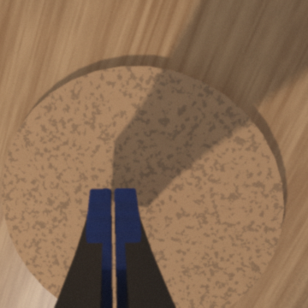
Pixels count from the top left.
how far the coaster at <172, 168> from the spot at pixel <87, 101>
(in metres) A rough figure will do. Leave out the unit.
0.04
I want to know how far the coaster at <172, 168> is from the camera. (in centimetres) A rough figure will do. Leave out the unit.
13
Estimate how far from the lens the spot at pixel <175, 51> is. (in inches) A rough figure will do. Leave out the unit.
5
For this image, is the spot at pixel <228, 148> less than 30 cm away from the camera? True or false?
true
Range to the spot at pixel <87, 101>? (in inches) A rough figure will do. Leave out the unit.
5
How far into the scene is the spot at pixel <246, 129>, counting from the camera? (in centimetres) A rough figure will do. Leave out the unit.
12
